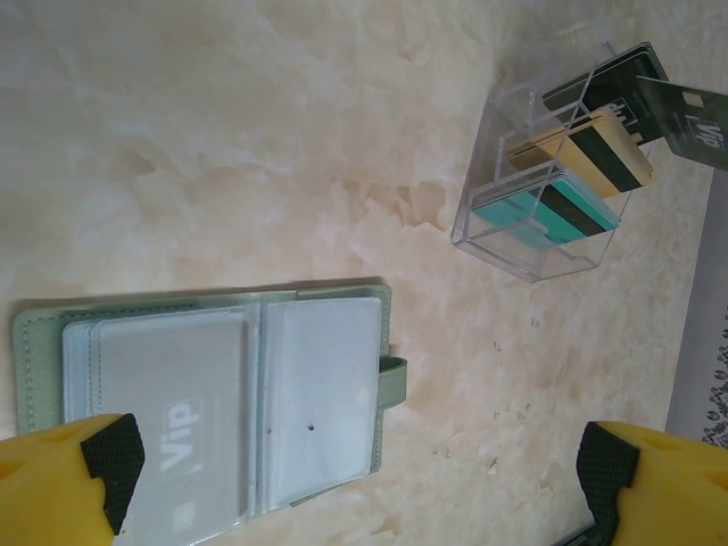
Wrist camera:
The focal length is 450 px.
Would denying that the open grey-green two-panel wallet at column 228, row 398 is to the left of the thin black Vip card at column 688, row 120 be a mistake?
yes
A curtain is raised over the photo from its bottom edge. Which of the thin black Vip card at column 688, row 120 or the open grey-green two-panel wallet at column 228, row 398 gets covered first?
the open grey-green two-panel wallet
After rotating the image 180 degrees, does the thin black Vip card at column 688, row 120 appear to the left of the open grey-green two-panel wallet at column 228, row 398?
yes
